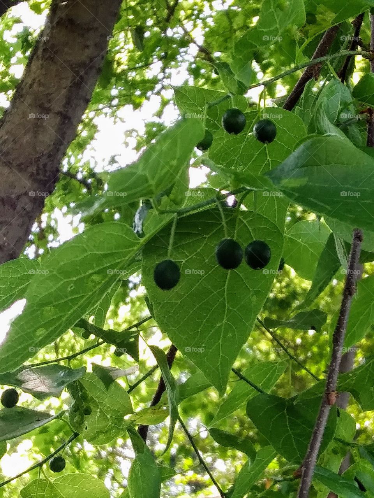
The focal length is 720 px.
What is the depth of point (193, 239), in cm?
24.4
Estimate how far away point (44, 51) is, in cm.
42.0
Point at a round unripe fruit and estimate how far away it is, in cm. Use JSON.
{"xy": [166, 274], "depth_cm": 22.9}
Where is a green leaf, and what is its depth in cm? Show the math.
Position in the image: (210, 289)
Edges: (207, 378), (218, 211)
Apparent size = sqrt((218 - 207)^2 + (378 - 211)^2) = 167 px
True size ≈ 5.7 cm
Depth = focal length * true size / apparent size = 720 * 5.7 / 167 = 24.6 cm
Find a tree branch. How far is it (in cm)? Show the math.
Position in the image: (158, 390)
Edges: (142, 437), (174, 346)
Apparent size = sqrt((174 - 142)^2 + (437 - 346)^2) = 96 px
True size ≈ 4.5 cm
Depth = focal length * true size / apparent size = 720 * 4.5 / 96 = 33.8 cm
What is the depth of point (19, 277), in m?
0.281
